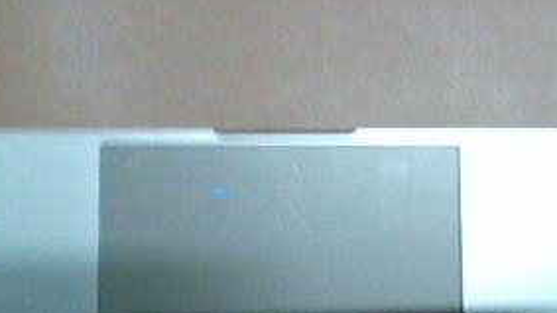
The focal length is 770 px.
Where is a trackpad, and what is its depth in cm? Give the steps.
Pixel: (282, 233)
Edge pixels: (101, 238), (459, 232)
Apparent size = √((459 − 101)² + (238 − 232)²) = 358 px
True size ≈ 13.5 cm
Depth = focal length × true size / apparent size = 770 × 13.5 / 358 = 29.0 cm
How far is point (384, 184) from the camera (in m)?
0.297
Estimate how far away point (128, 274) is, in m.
0.277
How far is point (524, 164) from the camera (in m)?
0.308
